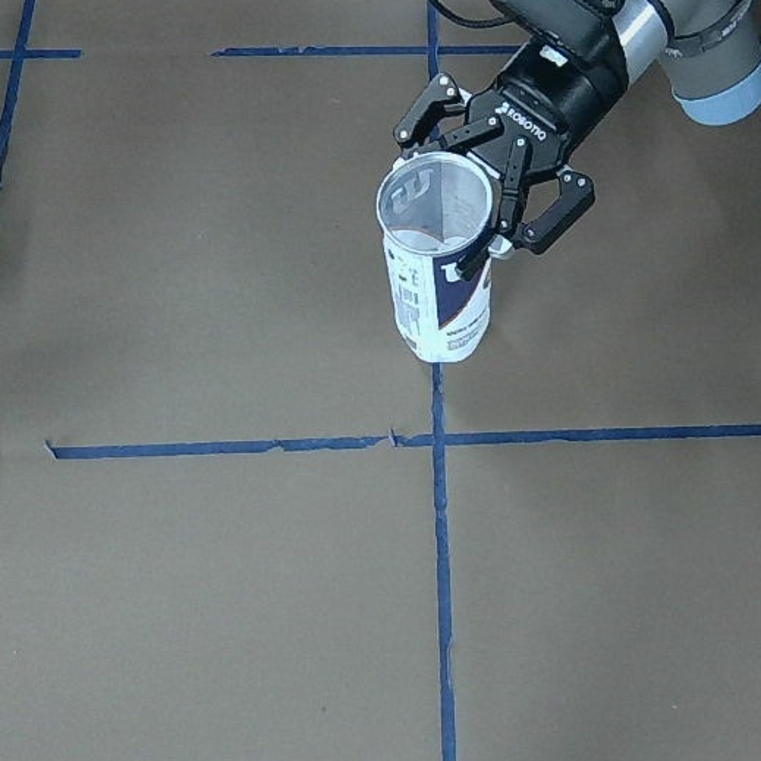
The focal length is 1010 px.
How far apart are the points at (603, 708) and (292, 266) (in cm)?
44.8
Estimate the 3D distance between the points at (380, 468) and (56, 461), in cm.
26.0
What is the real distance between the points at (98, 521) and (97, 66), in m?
0.443
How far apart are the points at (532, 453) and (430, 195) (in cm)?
23.9
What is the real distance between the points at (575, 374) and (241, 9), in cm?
50.3
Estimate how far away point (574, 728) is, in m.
0.750
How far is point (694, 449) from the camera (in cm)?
84.3
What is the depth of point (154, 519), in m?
0.799
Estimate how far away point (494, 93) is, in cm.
70.1
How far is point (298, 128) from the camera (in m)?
0.958
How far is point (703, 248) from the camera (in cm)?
92.2
